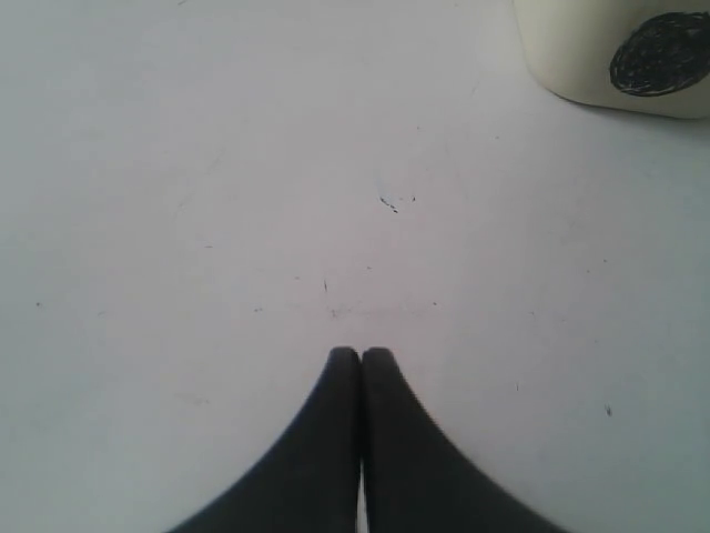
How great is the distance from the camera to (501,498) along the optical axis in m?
0.066

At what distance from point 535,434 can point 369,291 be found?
0.314 ft

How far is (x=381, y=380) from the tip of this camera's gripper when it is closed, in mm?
22

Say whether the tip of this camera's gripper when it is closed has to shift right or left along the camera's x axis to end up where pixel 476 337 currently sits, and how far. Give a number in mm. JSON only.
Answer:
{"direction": "right", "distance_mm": 57}

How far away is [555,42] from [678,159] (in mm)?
115

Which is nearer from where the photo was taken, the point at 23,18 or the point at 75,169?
the point at 75,169

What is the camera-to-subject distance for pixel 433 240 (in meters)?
0.297

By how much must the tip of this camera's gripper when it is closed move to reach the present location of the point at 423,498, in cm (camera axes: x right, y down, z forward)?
(0.7, -0.1, -5.4)

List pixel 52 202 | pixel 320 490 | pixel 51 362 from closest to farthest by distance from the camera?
pixel 320 490
pixel 51 362
pixel 52 202

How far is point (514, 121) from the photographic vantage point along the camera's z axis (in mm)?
379

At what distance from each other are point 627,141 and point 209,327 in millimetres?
307

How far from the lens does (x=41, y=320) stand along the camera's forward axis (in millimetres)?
234

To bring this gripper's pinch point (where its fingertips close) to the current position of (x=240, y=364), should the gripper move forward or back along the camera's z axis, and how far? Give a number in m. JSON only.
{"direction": "forward", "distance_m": 0.113}

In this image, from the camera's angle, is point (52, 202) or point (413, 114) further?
point (413, 114)

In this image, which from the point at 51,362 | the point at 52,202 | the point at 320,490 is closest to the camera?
the point at 320,490

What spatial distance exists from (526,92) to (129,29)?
0.289 metres

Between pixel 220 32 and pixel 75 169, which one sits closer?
pixel 75 169

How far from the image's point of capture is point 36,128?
0.313 meters

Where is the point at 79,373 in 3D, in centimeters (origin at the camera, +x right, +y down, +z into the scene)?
(-11.0, 5.3, 22.1)

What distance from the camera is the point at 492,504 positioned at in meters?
0.064

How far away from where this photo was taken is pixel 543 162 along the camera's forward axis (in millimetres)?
354

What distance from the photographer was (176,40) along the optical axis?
15.39 inches

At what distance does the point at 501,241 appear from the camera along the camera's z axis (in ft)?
0.995

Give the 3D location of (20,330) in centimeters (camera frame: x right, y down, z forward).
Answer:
(-13.9, 3.7, 23.0)

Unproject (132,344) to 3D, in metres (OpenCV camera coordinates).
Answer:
(-0.093, 0.043, 0.232)

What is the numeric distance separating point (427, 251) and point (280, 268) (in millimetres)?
79

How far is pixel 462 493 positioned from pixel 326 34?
0.402 meters
